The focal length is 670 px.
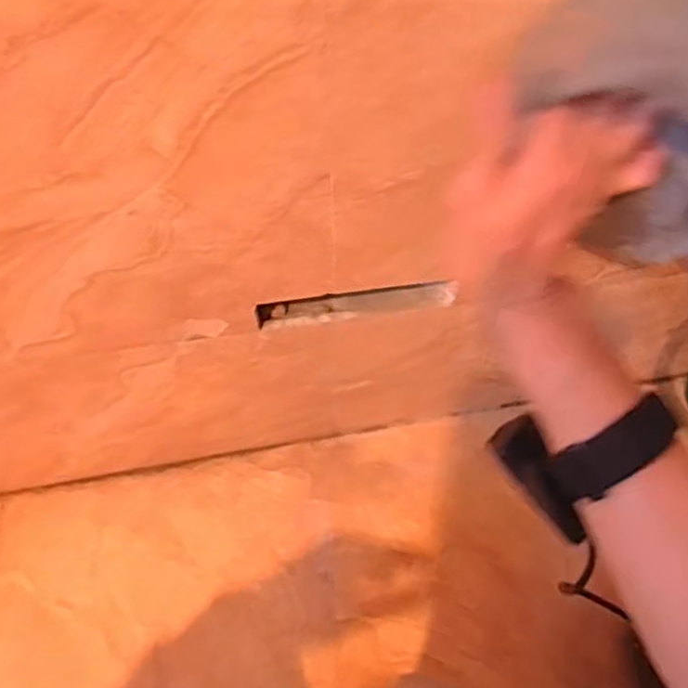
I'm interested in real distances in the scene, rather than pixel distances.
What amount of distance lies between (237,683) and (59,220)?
1.611 ft

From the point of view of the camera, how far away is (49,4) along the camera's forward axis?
244 millimetres

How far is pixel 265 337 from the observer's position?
530 mm

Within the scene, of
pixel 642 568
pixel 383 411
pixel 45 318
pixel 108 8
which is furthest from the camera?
pixel 383 411

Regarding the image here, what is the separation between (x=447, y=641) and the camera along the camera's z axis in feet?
2.27

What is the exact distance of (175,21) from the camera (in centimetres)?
25.5

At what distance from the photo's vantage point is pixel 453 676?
682 mm

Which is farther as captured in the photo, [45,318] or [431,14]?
[45,318]

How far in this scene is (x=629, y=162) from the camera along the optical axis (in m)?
0.31

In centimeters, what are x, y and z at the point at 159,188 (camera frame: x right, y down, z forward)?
(-9.0, -8.0, 34.7)

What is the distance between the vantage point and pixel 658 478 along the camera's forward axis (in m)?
0.31

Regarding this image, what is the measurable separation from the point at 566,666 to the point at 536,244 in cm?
55.2

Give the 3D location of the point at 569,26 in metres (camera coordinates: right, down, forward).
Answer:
(0.095, -0.135, 0.256)

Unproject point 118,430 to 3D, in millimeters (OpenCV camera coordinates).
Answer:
(-192, 69, 655)

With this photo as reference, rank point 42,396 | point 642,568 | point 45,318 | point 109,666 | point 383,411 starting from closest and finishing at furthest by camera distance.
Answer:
point 642,568 < point 45,318 < point 42,396 < point 109,666 < point 383,411

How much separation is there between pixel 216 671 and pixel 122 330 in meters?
0.37

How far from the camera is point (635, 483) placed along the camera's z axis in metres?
0.32

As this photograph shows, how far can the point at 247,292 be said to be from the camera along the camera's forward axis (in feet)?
1.50

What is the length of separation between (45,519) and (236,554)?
0.19 m

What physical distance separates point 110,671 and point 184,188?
51.7 cm

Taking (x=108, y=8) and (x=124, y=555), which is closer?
(x=108, y=8)

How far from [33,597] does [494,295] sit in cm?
58.9

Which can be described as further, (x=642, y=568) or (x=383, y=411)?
(x=383, y=411)
